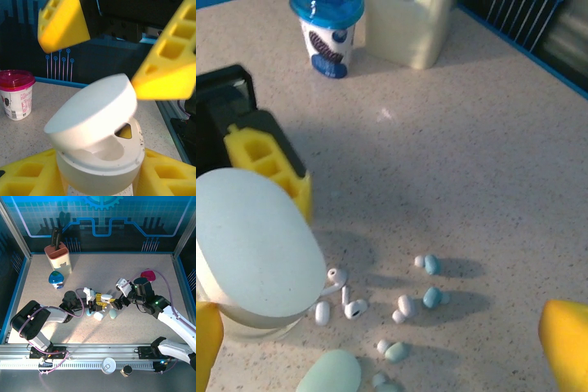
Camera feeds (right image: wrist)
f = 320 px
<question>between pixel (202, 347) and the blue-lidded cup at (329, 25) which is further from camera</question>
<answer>The blue-lidded cup at (329, 25).</answer>
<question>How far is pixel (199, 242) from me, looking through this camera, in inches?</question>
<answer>Approximately 3.6 in.</answer>
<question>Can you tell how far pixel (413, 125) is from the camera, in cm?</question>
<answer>Approximately 44.5 cm.</answer>
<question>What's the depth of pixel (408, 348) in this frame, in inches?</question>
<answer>Approximately 11.5 in.</answer>
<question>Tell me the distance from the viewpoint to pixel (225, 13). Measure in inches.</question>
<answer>Approximately 21.4 in.</answer>
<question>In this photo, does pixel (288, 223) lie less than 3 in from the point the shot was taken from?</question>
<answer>No.</answer>
